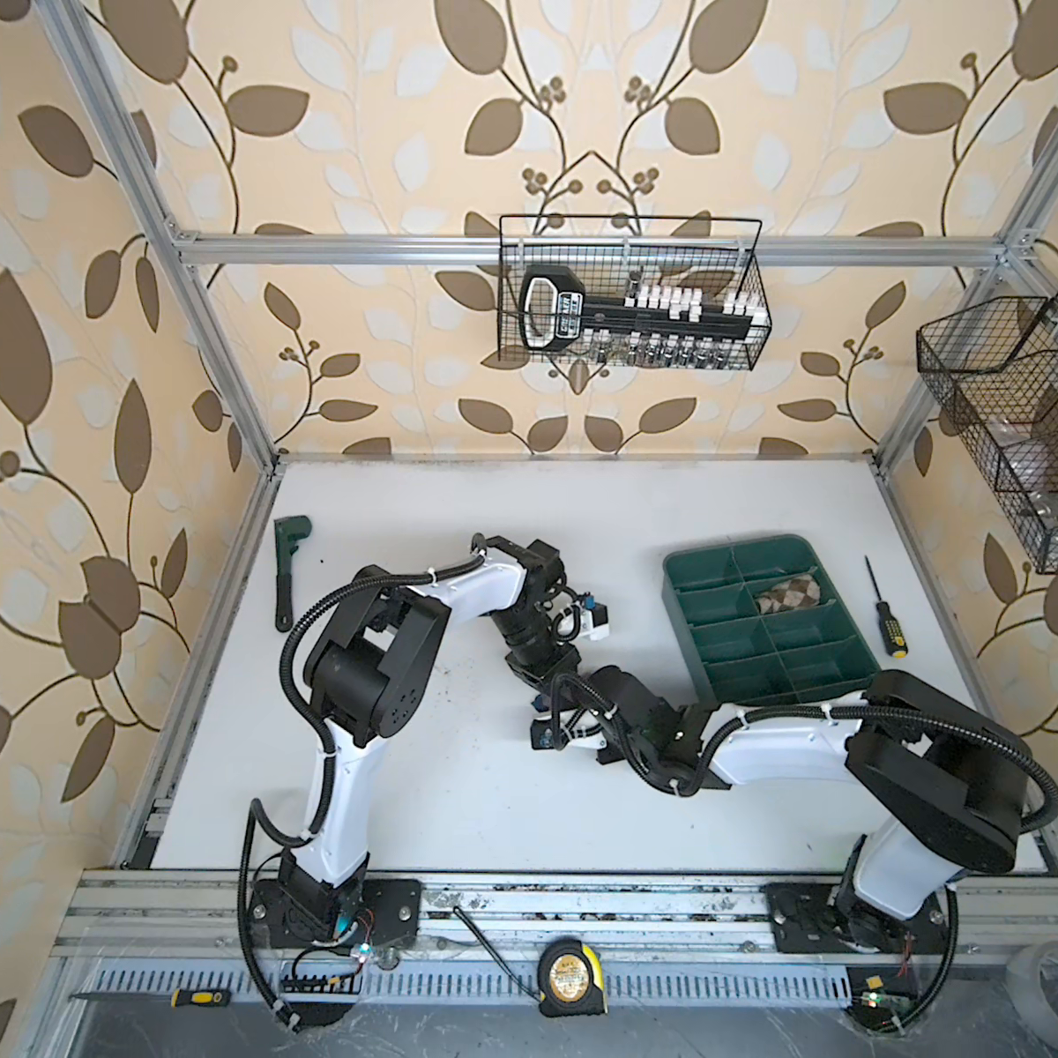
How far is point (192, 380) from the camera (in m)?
1.055
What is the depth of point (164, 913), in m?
0.769
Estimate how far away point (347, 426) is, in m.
1.212
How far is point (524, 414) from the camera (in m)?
1.185
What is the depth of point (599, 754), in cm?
80.3
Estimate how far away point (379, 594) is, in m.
0.569
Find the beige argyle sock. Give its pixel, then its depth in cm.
(800, 591), 96.0 cm
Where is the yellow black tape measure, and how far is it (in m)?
(567, 967), 0.691 m
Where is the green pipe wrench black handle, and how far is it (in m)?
(287, 528), 1.107 m
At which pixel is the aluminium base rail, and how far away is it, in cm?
(487, 942), 73.2 cm
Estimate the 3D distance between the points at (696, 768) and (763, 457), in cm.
78.2
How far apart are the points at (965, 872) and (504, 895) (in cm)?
49.9
